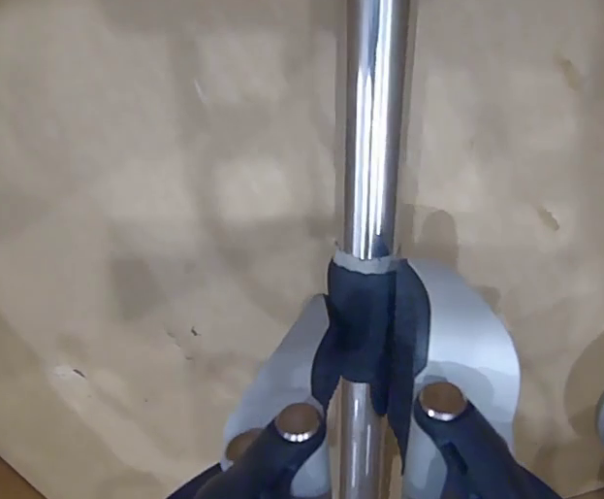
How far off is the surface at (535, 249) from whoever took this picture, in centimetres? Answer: 11.9 cm
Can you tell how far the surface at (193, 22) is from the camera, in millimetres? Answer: 115 mm
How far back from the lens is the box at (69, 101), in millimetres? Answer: 128 mm
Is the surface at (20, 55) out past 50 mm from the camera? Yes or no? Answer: yes
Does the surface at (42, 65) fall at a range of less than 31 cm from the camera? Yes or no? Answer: yes
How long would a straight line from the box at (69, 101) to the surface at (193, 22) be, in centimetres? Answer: 3.9 cm
